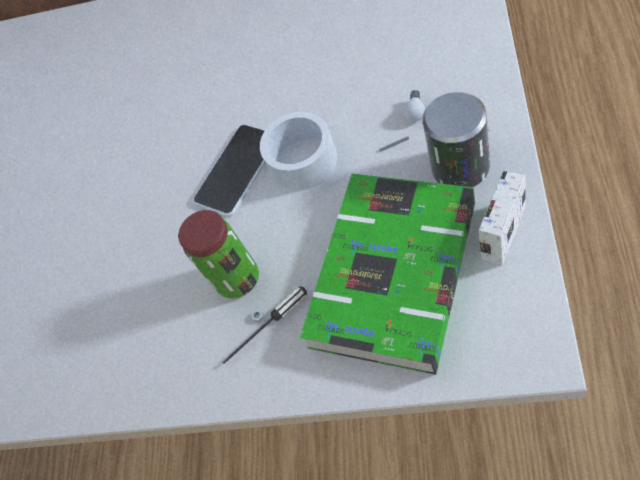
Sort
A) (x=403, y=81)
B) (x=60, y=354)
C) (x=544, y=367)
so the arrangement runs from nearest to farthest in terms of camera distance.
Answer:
(x=544, y=367) → (x=60, y=354) → (x=403, y=81)

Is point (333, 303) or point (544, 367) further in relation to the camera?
point (333, 303)

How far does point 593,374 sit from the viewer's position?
1.596 meters

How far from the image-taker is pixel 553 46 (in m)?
2.055

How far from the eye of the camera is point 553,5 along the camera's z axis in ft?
6.977

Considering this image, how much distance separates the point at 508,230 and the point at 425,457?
910 millimetres

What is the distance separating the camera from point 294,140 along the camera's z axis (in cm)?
102.1

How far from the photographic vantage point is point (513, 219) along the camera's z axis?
838 mm

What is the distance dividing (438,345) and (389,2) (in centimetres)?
57.1

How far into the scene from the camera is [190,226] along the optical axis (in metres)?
0.835

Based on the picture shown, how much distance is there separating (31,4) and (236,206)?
25.25 inches

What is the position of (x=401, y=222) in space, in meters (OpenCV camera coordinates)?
(0.098, -0.021, 0.878)

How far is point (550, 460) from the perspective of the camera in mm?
1533

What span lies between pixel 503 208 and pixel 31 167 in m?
0.724

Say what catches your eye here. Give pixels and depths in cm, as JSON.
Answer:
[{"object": "jar", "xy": [218, 253], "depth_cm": 82.9}]

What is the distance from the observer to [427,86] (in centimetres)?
101.5

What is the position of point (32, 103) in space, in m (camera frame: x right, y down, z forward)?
(-0.471, -0.224, 1.192)
